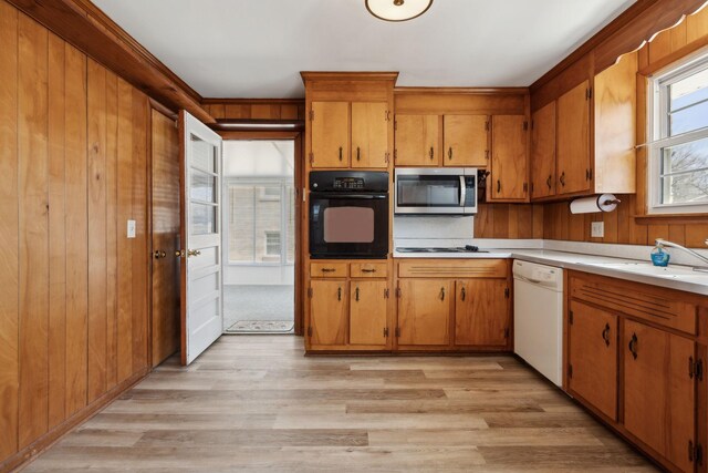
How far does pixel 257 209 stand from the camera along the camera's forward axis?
23.4ft

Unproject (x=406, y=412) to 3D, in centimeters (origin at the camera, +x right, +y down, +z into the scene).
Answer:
(32, 106, 204)

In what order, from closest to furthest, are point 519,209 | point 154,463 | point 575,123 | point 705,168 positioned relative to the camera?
point 154,463 → point 705,168 → point 575,123 → point 519,209

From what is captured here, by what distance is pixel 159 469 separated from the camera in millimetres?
1575

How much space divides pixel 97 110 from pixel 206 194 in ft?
3.66

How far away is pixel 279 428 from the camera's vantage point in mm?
1895

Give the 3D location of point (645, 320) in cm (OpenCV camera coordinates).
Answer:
(137, 40, 160)

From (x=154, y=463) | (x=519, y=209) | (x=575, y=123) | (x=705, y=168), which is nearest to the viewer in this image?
(x=154, y=463)

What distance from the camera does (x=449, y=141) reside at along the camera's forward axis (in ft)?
10.2

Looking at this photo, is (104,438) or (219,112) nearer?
(104,438)

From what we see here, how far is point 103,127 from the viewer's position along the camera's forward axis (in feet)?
6.93

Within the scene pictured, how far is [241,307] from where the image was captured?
4.82 m

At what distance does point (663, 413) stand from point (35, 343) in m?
2.93

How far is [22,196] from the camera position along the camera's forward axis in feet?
5.21

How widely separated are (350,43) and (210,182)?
1761 mm

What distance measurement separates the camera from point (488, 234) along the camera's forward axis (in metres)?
3.43

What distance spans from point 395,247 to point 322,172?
1059 mm

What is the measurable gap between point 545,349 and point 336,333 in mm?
1575

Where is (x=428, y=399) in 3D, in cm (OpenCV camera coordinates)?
(48, 105, 220)

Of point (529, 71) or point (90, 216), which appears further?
point (529, 71)

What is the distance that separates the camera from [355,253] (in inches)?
114

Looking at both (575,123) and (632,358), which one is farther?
(575,123)

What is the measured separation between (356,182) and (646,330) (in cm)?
207
